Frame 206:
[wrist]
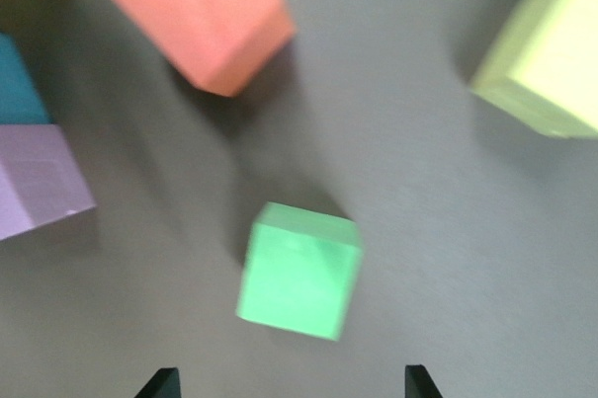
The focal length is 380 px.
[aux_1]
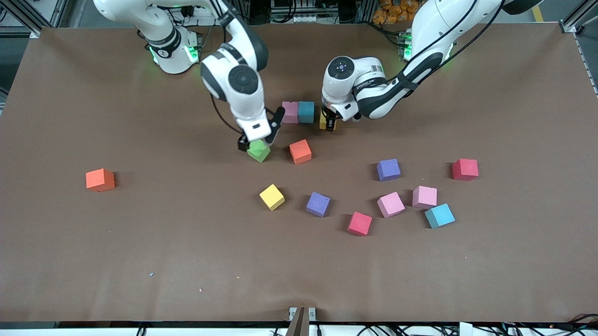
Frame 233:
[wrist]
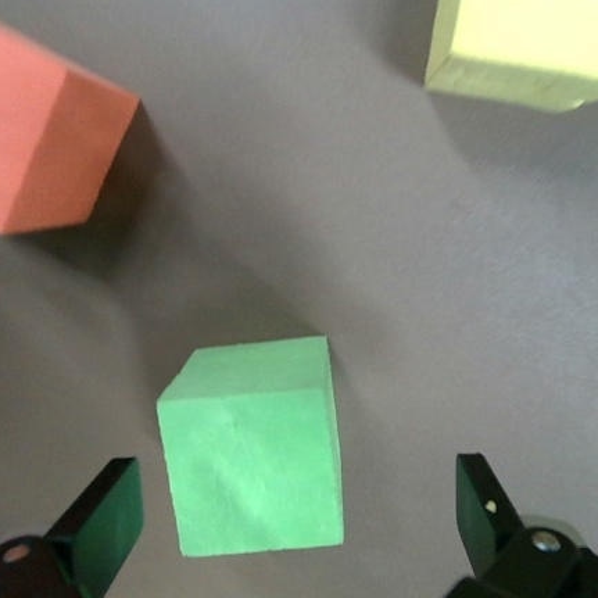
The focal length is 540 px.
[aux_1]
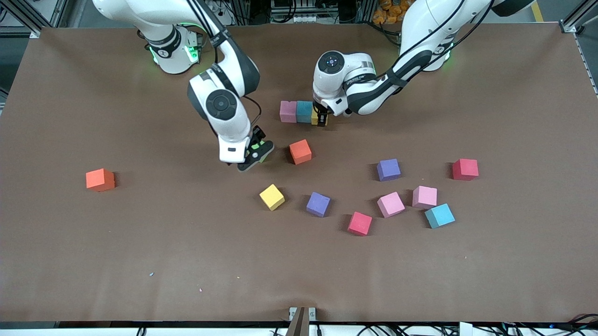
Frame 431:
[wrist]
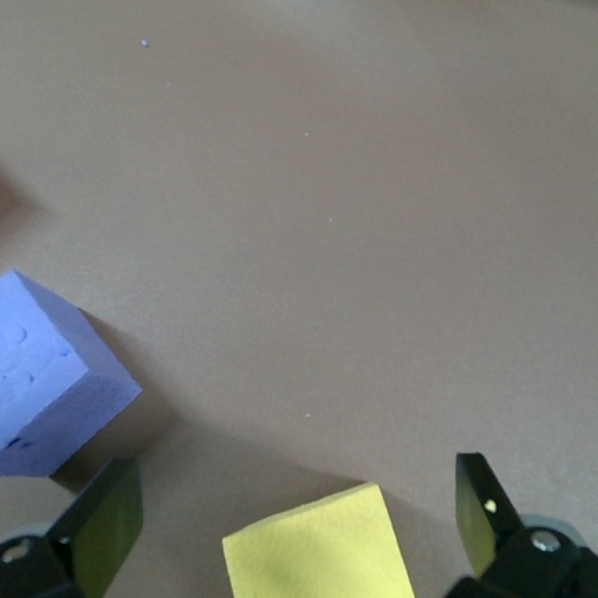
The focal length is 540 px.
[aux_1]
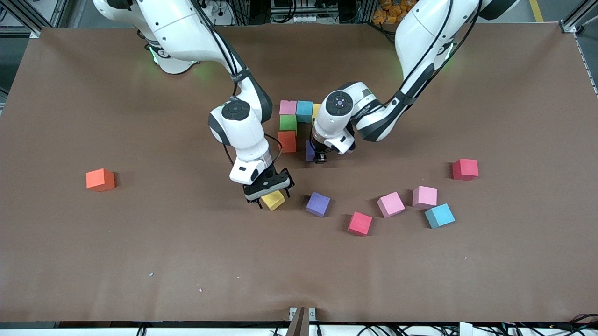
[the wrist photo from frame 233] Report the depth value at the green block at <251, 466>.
19 centimetres
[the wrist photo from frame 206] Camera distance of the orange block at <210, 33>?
18 centimetres
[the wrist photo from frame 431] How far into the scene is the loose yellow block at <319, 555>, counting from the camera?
19 centimetres
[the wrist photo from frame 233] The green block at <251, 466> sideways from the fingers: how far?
left by 2 centimetres
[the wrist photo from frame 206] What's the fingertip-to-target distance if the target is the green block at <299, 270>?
7 centimetres
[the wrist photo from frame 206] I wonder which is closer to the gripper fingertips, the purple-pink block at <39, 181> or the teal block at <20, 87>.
the purple-pink block
